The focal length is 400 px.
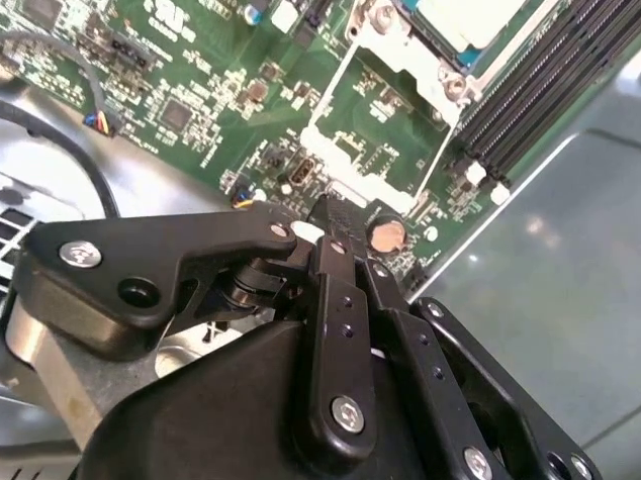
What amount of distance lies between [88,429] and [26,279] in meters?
0.026

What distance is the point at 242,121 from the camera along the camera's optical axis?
0.182 metres

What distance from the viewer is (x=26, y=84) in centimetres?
17.2

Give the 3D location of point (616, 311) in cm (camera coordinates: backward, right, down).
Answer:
(-15.1, 11.3, 2.7)

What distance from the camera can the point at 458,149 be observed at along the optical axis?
0.199m

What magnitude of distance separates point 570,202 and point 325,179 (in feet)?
0.387

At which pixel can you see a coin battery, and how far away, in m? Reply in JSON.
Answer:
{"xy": [387, 234], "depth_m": 0.219}

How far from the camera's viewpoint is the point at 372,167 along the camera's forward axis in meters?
0.204

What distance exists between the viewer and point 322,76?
178 millimetres

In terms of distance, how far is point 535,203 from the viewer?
20.4 cm

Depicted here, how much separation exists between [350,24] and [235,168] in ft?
0.268

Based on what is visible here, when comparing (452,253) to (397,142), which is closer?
(397,142)

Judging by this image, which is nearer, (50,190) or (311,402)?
(311,402)

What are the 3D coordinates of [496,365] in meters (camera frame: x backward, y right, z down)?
(-0.106, 0.047, 0.034)

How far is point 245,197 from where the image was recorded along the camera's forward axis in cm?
18.4

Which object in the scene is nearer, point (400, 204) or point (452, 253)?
point (400, 204)

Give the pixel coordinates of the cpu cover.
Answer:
[323,107]

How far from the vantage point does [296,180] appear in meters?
0.190

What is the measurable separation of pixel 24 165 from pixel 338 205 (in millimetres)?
153
